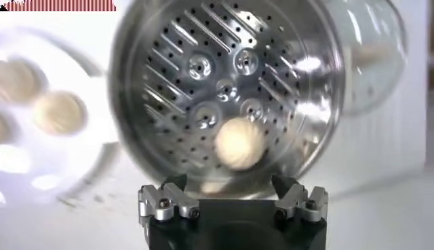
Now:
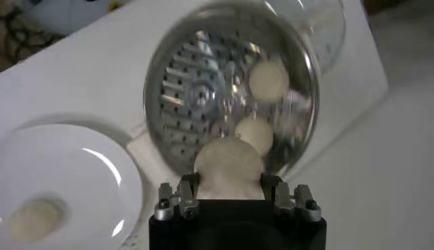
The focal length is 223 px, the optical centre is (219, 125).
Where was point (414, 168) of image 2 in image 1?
out of view
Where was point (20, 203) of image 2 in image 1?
out of view
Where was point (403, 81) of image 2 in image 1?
out of view
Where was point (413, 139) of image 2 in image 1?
out of view
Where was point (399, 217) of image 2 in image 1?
out of view
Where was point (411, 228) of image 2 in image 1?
out of view
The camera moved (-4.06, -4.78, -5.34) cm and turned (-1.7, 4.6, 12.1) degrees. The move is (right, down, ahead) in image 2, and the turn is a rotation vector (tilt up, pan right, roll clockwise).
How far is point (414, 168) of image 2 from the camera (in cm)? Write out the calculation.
Match in image 1: out of view, so can't triangulate
Estimated depth ≈ 48.7 cm
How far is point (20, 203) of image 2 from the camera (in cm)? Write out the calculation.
Match in image 1: out of view, so can't triangulate
Estimated depth ≈ 44.8 cm
